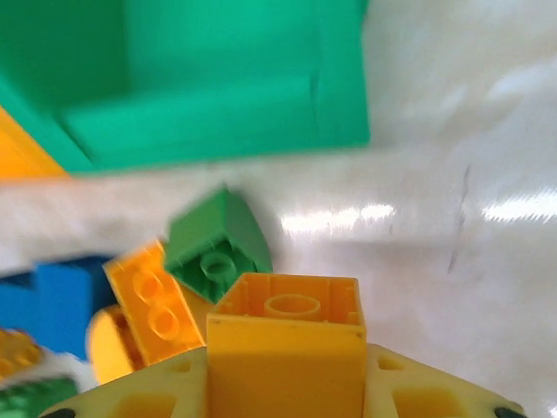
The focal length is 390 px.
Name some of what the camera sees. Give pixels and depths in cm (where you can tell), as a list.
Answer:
- green bin (205,81)
- yellow-orange brick (154,301): 16.1 cm
- green brick (216,240): 14.7 cm

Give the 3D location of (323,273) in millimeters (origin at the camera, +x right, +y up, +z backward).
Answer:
(19, -27, -159)

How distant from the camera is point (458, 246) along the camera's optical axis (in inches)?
5.59

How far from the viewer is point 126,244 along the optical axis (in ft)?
0.62

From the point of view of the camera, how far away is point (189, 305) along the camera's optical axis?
0.15 metres

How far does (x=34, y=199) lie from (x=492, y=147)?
0.735 feet

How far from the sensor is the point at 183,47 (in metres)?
0.17

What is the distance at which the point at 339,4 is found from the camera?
0.09 m

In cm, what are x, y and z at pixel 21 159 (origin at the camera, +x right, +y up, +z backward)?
(-10.8, 2.1, -16.0)

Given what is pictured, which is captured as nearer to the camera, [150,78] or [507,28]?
[507,28]

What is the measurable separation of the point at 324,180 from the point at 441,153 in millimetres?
45

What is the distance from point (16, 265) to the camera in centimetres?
21.7

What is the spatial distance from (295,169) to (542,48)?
3.76 inches

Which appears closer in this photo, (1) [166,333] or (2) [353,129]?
(2) [353,129]

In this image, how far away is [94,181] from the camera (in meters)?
0.20

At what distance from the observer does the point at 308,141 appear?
4.94 inches

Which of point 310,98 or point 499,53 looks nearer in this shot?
point 310,98

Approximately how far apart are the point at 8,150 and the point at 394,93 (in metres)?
0.16
